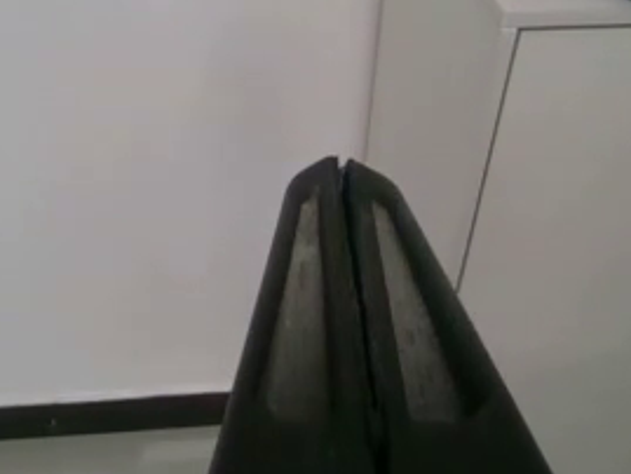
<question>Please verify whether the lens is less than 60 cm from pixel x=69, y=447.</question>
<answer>no</answer>
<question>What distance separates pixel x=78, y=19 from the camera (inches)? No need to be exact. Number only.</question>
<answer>27</answer>
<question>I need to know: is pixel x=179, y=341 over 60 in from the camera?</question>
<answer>no</answer>
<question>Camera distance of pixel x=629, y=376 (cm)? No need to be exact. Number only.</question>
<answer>69</answer>
